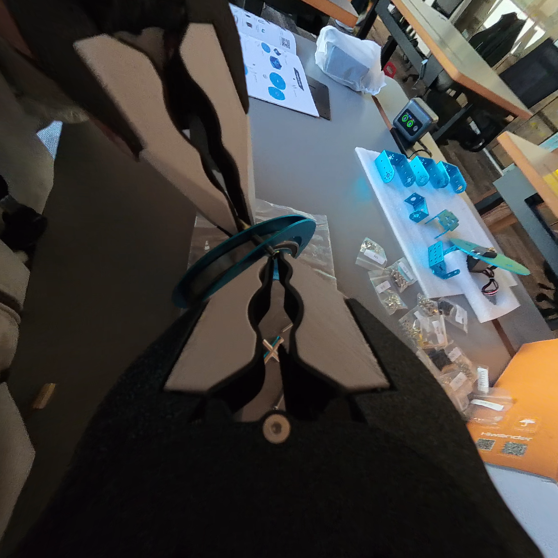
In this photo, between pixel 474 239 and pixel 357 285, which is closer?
pixel 357 285

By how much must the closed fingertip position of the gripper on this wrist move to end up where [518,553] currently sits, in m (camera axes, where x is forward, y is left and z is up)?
(-0.113, -0.041, -0.061)

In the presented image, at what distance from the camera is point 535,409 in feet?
0.801

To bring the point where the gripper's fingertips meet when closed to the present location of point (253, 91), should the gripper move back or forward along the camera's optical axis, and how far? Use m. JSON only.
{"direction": "forward", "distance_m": 0.251}

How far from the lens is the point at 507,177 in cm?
100.1

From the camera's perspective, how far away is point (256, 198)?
305 millimetres

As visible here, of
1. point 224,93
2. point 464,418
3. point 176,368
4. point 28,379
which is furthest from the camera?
point 464,418

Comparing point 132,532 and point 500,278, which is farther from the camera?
point 500,278

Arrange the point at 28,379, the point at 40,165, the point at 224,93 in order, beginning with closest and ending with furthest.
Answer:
1. the point at 224,93
2. the point at 28,379
3. the point at 40,165

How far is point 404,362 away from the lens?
0.070 meters

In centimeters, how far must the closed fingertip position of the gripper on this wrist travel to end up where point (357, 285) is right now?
18.9

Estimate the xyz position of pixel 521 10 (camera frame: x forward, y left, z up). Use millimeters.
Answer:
(3099, -3210, 3561)

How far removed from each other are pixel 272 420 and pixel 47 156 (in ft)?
0.978

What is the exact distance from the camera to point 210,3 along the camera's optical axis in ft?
0.376

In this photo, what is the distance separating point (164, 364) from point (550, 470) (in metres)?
0.298

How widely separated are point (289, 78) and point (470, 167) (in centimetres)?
348.0

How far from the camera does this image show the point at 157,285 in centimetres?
21.4

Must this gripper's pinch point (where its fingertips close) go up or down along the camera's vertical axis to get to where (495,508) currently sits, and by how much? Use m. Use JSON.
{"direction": "down", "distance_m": 0.058}

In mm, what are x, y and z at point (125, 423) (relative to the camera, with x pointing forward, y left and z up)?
(56, 37, -35)

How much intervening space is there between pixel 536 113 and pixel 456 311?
4536mm

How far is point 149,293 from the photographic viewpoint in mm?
209

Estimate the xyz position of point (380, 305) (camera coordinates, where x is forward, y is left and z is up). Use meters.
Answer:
(0.309, -0.134, -0.035)

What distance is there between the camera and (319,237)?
319 mm

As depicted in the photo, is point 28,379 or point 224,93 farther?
point 28,379

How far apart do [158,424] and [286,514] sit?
0.034 metres

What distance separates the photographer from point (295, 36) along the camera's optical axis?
570mm

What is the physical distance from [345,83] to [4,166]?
2.125 feet
